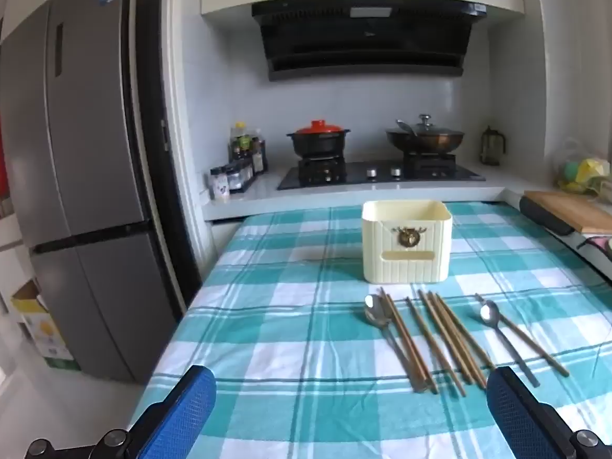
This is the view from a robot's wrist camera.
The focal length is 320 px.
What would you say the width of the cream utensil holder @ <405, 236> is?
Around 15.8 centimetres

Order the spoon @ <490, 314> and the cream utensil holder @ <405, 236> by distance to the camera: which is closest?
The spoon

